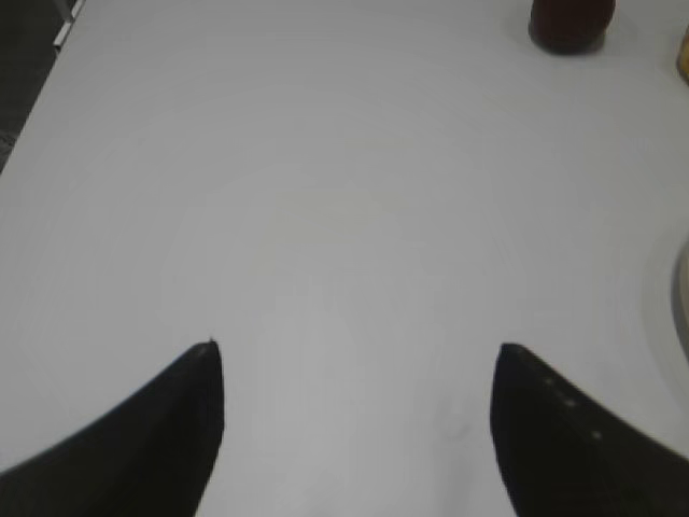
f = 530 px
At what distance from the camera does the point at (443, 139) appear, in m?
0.44 m.
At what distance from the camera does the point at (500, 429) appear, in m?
0.11 m.
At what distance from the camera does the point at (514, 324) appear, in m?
0.36 m.
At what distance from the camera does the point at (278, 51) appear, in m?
0.50 m.
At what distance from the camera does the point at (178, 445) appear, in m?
0.09 m.
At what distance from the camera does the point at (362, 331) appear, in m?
0.36 m.
